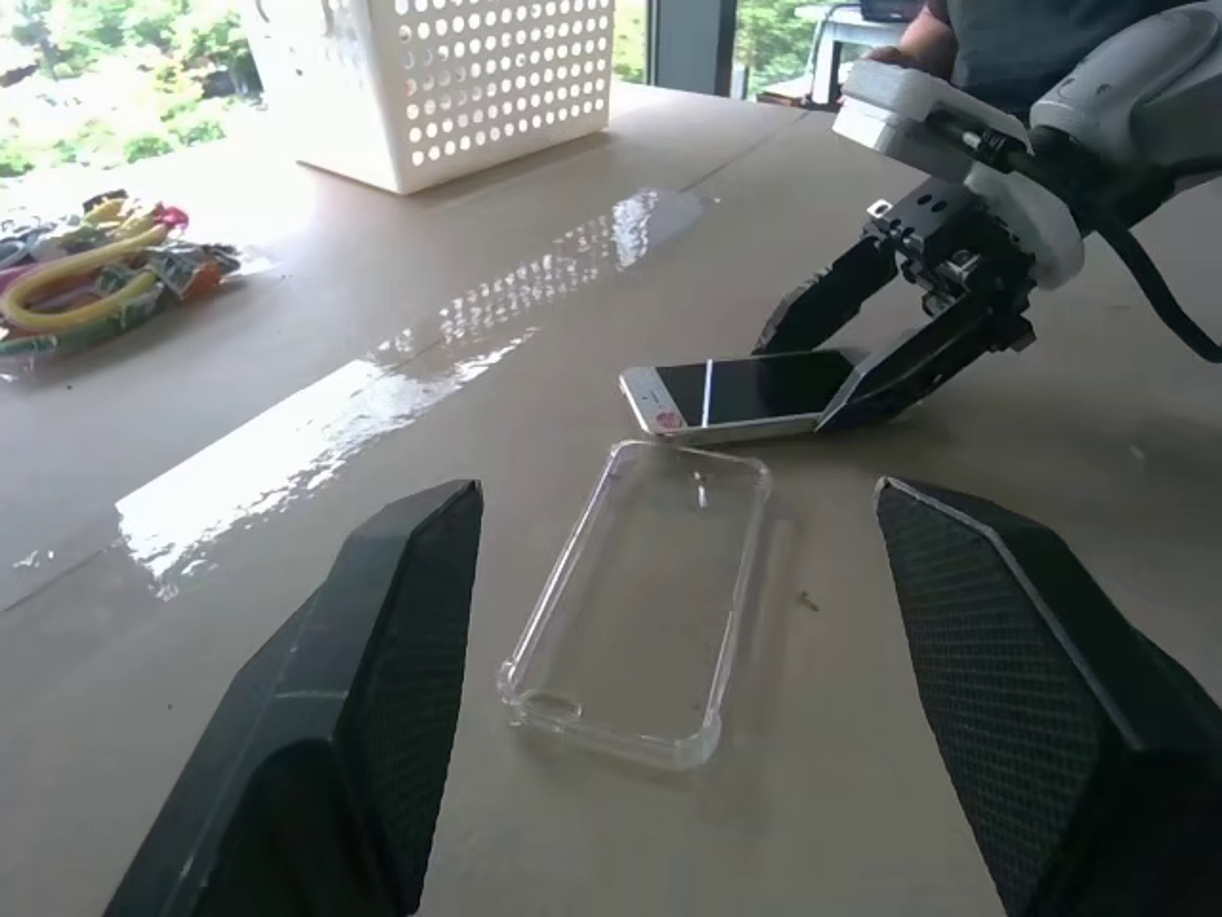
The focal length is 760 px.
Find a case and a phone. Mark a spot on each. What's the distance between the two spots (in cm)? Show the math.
Case: pixel (617, 669), depth ≈ 21.3 cm
Phone: pixel (707, 402), depth ≈ 29.8 cm
Gap across the image ≈ 8.9 cm
Depth gap = 29.8 - 21.3 = 8.5 cm
Distance = √(gap across the image² + depth gap²) = √(8.9² + 8.5²) = 12.3 cm
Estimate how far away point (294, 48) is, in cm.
47.9
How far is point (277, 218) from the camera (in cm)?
47.9
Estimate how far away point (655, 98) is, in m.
0.705
